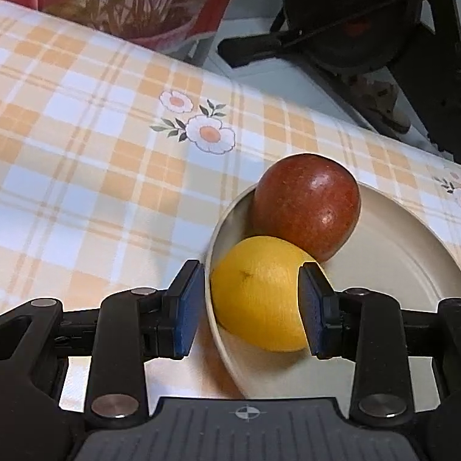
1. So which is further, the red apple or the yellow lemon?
The red apple
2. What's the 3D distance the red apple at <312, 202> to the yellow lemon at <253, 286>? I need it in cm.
6.1 cm
